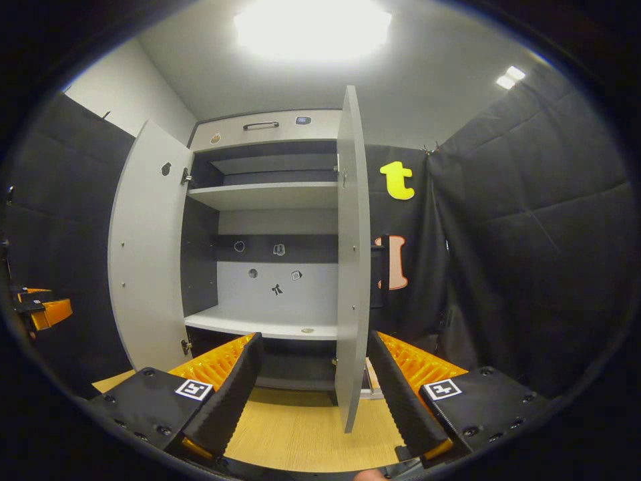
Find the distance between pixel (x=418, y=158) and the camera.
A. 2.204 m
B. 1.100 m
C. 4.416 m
B.
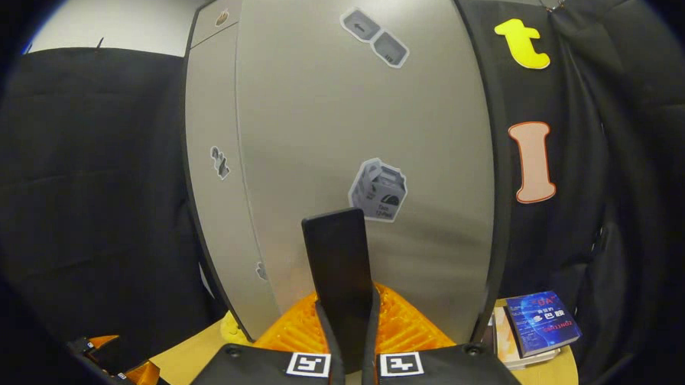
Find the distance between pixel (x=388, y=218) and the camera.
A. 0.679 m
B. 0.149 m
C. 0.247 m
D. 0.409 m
B.
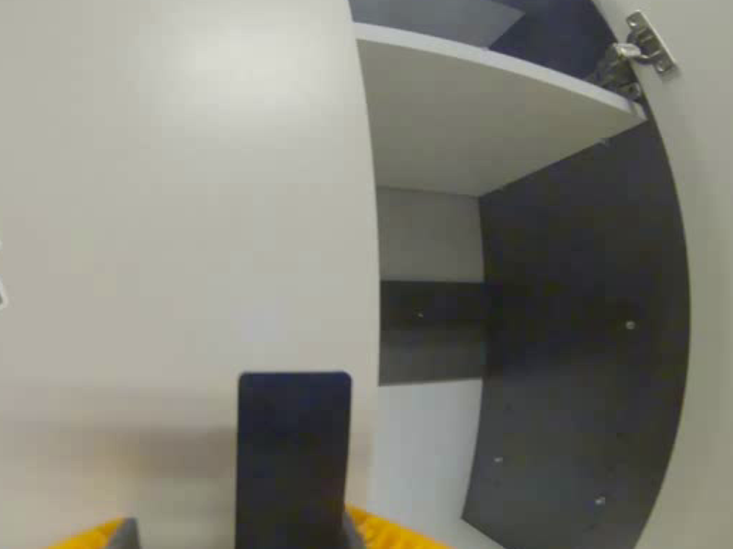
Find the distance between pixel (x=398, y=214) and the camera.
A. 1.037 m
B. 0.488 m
B.
